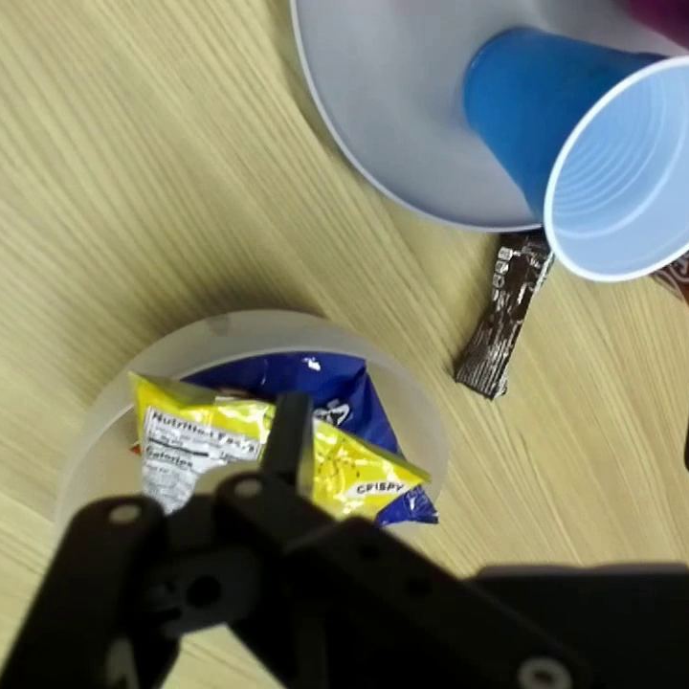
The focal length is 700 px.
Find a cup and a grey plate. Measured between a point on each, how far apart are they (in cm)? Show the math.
Cup: at (616, 130), depth ≈ 33.2 cm
Grey plate: at (387, 49), depth ≈ 32.9 cm
Offset across the image ≈ 11.5 cm
Depth offset = 33.2 - 32.9 = 0.3 cm
Total distance = sqrt(offset across the image^2 + depth offset^2) = sqrt(11.5^2 + 0.3^2) = 11.5 cm
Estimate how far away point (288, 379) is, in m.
0.338
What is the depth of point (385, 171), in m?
0.355
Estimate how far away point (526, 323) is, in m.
0.468
